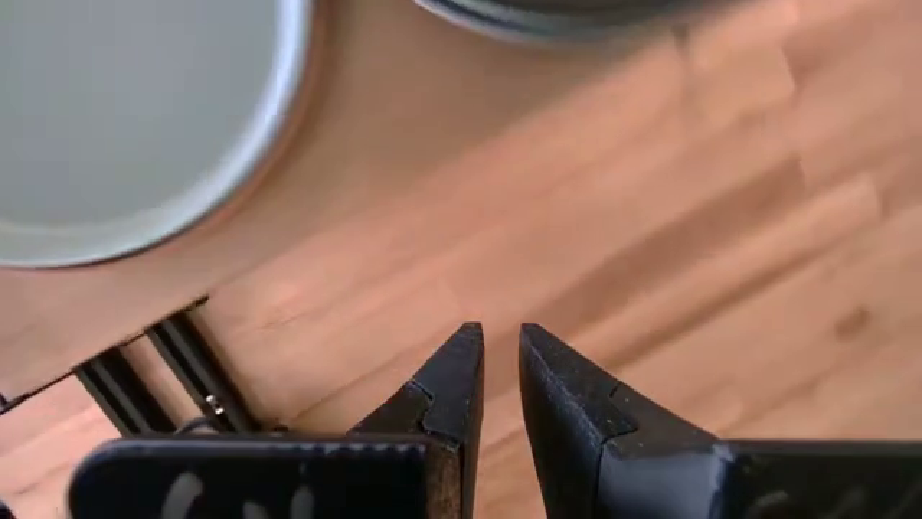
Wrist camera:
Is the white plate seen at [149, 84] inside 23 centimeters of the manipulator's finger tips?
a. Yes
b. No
a
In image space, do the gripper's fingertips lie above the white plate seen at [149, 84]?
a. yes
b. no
b
